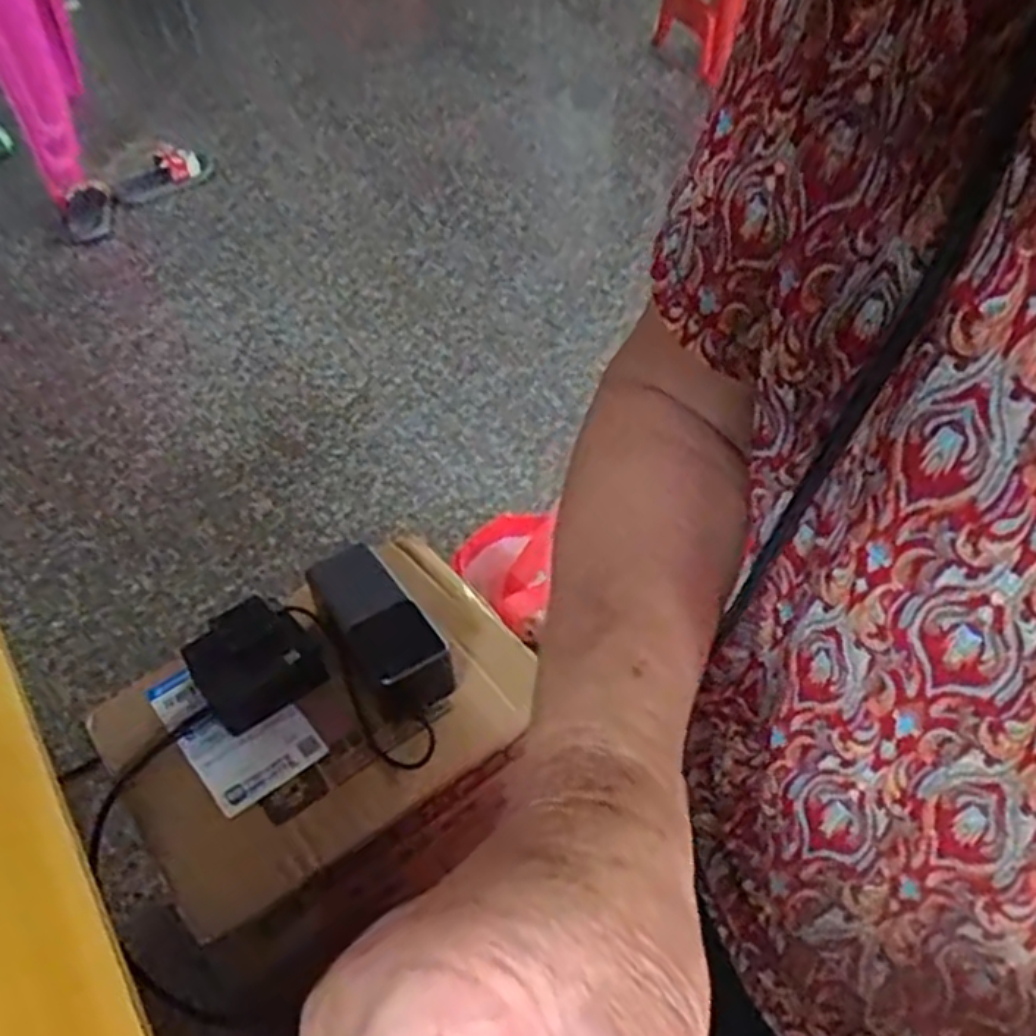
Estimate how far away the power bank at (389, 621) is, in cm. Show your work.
Edge pixels: (328, 556), (434, 705)
Physical size ≈ 12.6 cm
Size in the image = √((434 − 328)² + (705 − 556)²) = 183 px
Focal length ≈ 940 px
Distance = focal length × physical size ÷ size in the image = 940 × 12.6 ÷ 183 = 64.7 cm
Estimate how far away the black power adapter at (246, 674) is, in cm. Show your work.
Edge pixels: (206, 706), (317, 640)
Physical size ≈ 8.9 cm
Size in the image = √((317 − 206)² + (706 − 640)²) = 129 px
Distance = focal length × physical size ÷ size in the image = 940 × 8.9 ÷ 129 = 64.9 cm
